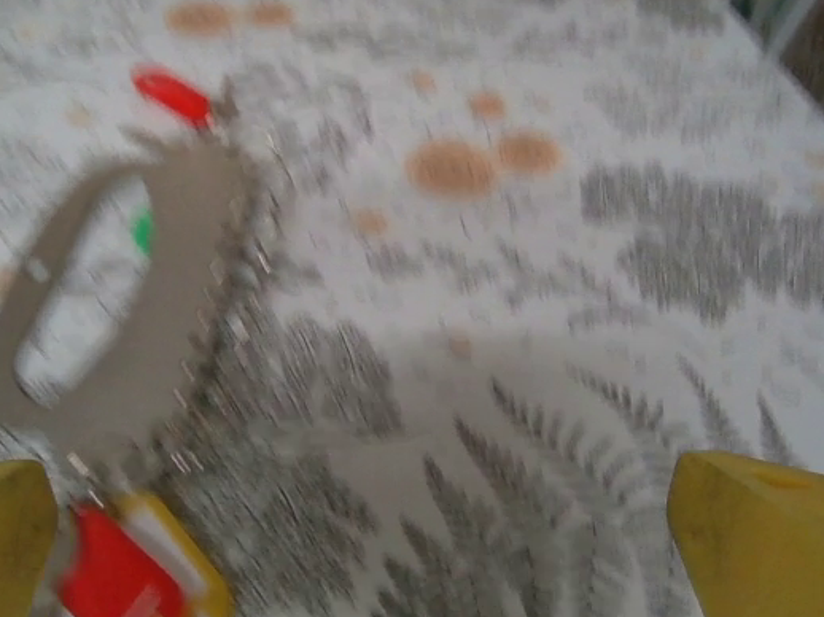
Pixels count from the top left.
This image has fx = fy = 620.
in the photo, which way should the gripper shift sideways to get out of the way of the red tag at <118, 590>? Return JSON.
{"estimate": "right"}
gripper close to the red-tagged key at <153, 81>: should it move right or left to back off? Return JSON.
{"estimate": "right"}
Tell me: is the red-tagged key at <153, 81> closer to or farther from the camera than the red tag at <118, 590>? Return JSON.
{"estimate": "farther"}
From the red-tagged key at <153, 81>, which vertical direction in the image leads to the red tag at <118, 590>? Say up or down. Return JSON.
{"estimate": "down"}
